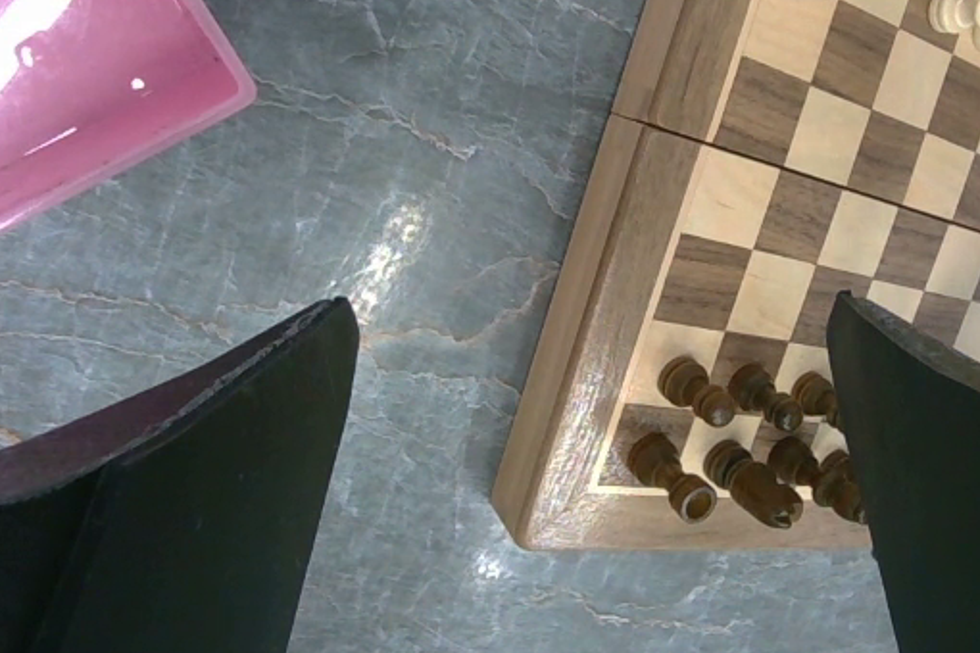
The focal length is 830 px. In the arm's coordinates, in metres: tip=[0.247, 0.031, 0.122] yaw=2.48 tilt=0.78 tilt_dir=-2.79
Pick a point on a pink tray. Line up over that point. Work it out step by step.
Pink tray: at (2, 50)
Where the gripper would land: (416, 189)
Offset right in the picture ≈ -0.097 m
Offset up in the picture ≈ 0.043 m
Picture right, in the arm's axes = (cos(yaw), sin(yaw)) = (cos(2.48), sin(2.48)) = (-0.789, 0.614)
Picture up, in the arm's axes = (-sin(yaw), cos(yaw)) = (-0.614, -0.789)
Move = offset right * picture right + offset up * picture up = -0.097 * (-0.789, 0.614) + 0.043 * (-0.614, -0.789) = (0.050, -0.093) m
Goal = tip + move = (0.247, 0.031) + (0.050, -0.093) = (0.297, -0.062) m
Length of the move = sqrt(0.050^2 + (-0.093)^2) = 0.106 m
Lined up to begin with (within 0.02 m)? 0.106 >= 0.02, so no
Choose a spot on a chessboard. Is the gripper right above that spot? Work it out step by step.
Chessboard: at (840, 156)
Where the gripper would land: (416, 189)
Offset right in the picture ≈ 0.141 m
Offset up in the picture ≈ 0.002 m
Picture right, in the arm's axes = (cos(yaw), sin(yaw)) = (cos(2.48), sin(2.48)) = (-0.789, 0.614)
Picture up, in the arm's axes = (-sin(yaw), cos(yaw)) = (-0.614, -0.789)
Move = offset right * picture right + offset up * picture up = 0.141 * (-0.789, 0.614) + 0.002 * (-0.614, -0.789) = (-0.112, 0.085) m
Goal = tip + move = (0.247, 0.031) + (-0.112, 0.085) = (0.135, 0.116) m
Length of the move = sqrt((-0.112)^2 + 0.085^2) = 0.141 m
Lined up (within 0.02 m)? 0.141 >= 0.02, so no
